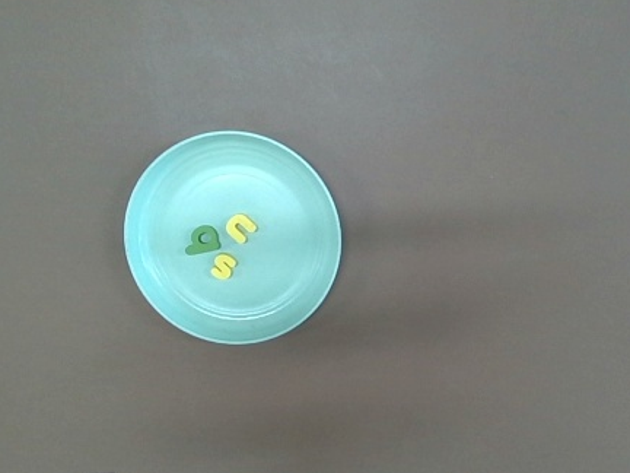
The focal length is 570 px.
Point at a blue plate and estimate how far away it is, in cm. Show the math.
Location: (231, 234)
Edges: (124, 237), (340, 237)
Size in pixels = 340 - 124 = 216 px
True size ≈ 19.7 cm
Distance from the camera = focal length × true size / size in pixels = 570 × 19.7 / 216 = 52.0 cm
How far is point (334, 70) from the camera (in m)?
0.503
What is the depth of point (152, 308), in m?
0.555
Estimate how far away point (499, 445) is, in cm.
59.2
